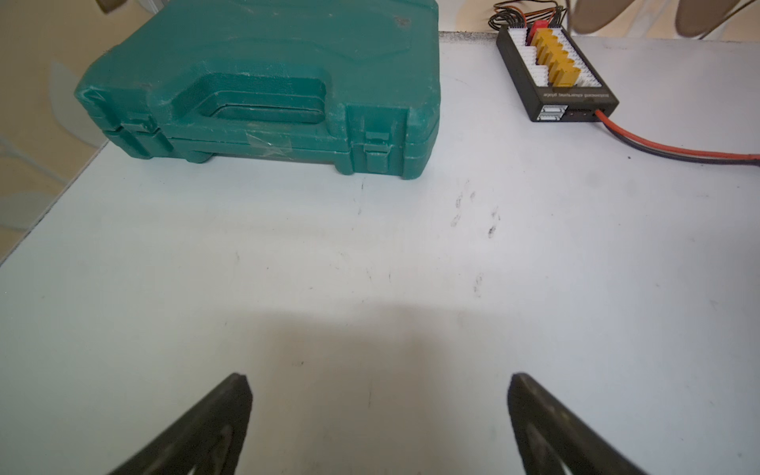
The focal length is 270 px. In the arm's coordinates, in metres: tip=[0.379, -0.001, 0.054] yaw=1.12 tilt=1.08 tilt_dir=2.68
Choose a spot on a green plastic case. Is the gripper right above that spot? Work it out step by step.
Green plastic case: at (263, 86)
Where the gripper would land: (377, 398)
Gap right in the picture: about -0.084 m
Gap up in the picture: about 0.180 m
Picture right, in the arm's axes = (cos(yaw), sin(yaw)) = (cos(1.12), sin(1.12)) = (0.436, 0.900)
Picture up, in the arm's axes = (-sin(yaw), cos(yaw)) = (-0.900, 0.436)
Move = gap right * picture right + gap up * picture up = -0.084 * (0.436, 0.900) + 0.180 * (-0.900, 0.436) = (-0.199, 0.003) m
Target = tip + move = (0.379, -0.001) + (-0.199, 0.003) = (0.180, 0.002) m
Distance to move = sqrt((-0.199)^2 + 0.003^2) = 0.199 m
Lined up (within 0.02 m)? 0.199 >= 0.02, so no
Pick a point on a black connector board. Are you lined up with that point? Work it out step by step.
Black connector board: at (555, 70)
Where the gripper would land: (377, 398)
Gap right in the picture: about 0.157 m
Gap up in the picture: about 0.235 m
Picture right, in the arm's axes = (cos(yaw), sin(yaw)) = (cos(1.12), sin(1.12)) = (0.436, 0.900)
Picture up, in the arm's axes = (-sin(yaw), cos(yaw)) = (-0.900, 0.436)
Move = gap right * picture right + gap up * picture up = 0.157 * (0.436, 0.900) + 0.235 * (-0.900, 0.436) = (-0.143, 0.244) m
Target = tip + move = (0.379, -0.001) + (-0.143, 0.244) = (0.236, 0.243) m
Distance to move = sqrt((-0.143)^2 + 0.244^2) = 0.283 m
Lined up (within 0.02 m)? 0.283 >= 0.02, so no
